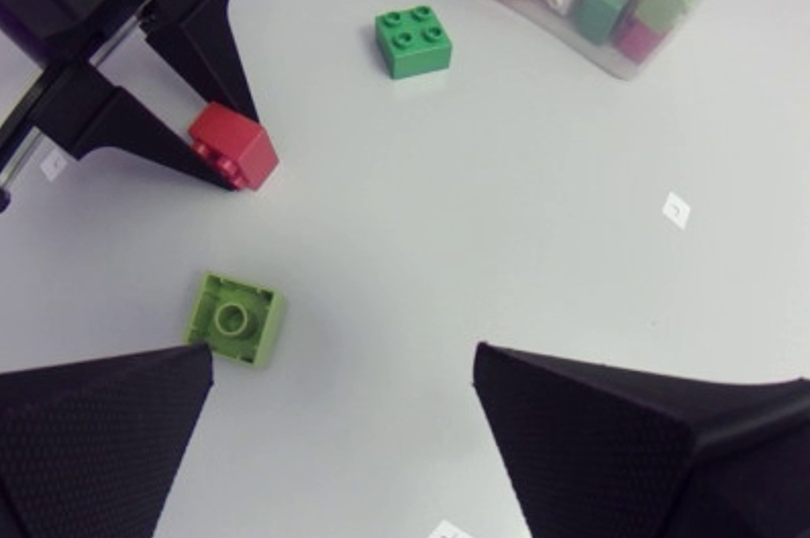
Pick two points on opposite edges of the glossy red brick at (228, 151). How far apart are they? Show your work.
Physical span ≈ 2.5 cm
Endpoints: (214, 167), (254, 123)
Apparent span = √((254 - 214)² + (167 - 123)²) = 59 px
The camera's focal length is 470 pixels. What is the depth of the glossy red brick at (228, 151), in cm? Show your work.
Depth = focal length × physical span / apparent span = 470 × 2.5 / 59 = 19.9 cm
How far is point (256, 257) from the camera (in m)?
0.205
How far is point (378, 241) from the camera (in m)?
0.204
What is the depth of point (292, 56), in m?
0.241
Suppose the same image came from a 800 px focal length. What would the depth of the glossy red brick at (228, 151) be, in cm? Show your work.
Depth = focal length × physical span / apparent span = 800 × 2.5 / 59 = 33.9 cm
